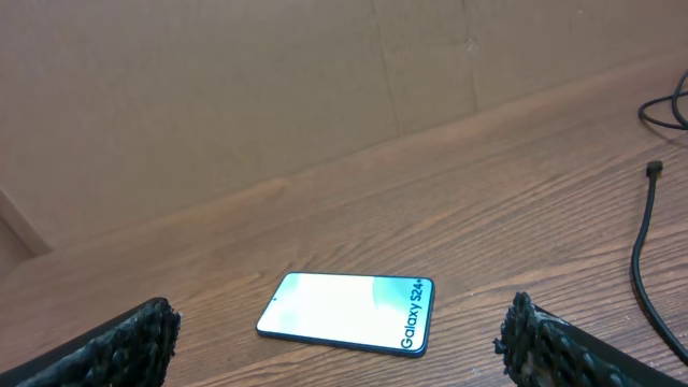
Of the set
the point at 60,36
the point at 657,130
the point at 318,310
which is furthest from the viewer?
the point at 60,36

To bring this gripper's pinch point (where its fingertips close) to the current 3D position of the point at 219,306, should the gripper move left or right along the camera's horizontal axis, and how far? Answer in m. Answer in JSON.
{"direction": "left", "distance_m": 0.135}

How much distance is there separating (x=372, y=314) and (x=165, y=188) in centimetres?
47.8

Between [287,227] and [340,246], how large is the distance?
0.101 m

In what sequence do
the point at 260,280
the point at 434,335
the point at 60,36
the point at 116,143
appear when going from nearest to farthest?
the point at 434,335
the point at 260,280
the point at 60,36
the point at 116,143

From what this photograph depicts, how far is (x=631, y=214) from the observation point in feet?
1.062

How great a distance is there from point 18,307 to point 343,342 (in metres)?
0.516

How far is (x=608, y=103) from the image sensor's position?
1.700 ft

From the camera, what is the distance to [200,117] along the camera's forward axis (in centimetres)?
57.1

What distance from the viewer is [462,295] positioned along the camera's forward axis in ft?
0.988

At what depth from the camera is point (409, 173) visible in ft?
1.668

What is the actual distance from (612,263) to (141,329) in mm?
338

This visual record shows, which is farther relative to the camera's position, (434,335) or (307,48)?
(307,48)

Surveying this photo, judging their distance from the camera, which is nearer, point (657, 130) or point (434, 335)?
point (434, 335)

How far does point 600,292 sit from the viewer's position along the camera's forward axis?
267mm

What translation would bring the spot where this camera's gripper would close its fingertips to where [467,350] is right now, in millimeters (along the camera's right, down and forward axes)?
(92, 83, 162)

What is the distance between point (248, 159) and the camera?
2.010 feet

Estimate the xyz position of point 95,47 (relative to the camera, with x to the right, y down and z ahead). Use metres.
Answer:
(-0.367, -0.216, 0.508)

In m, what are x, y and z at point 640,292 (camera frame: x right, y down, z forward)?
(0.218, 0.073, 0.255)

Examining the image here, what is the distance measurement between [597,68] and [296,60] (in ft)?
1.781

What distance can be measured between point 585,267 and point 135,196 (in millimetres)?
658

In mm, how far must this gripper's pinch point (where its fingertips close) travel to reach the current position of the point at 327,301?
241

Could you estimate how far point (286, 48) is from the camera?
1.788ft

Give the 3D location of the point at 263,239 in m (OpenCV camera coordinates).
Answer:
(-0.109, 0.060, 0.469)

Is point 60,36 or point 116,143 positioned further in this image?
point 116,143

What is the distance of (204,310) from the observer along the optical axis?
37.9cm

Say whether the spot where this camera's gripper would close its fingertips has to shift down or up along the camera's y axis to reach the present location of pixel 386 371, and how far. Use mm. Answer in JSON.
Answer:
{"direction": "down", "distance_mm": 100}
